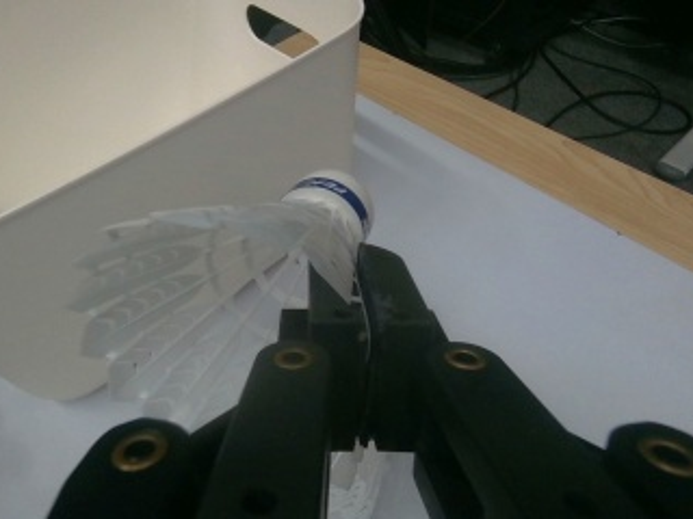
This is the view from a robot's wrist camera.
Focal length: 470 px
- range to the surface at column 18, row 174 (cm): 31.8
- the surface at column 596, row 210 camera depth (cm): 38.5
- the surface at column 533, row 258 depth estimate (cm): 33.0
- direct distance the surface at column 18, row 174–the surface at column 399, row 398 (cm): 35.3
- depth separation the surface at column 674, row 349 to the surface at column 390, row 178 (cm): 8.4
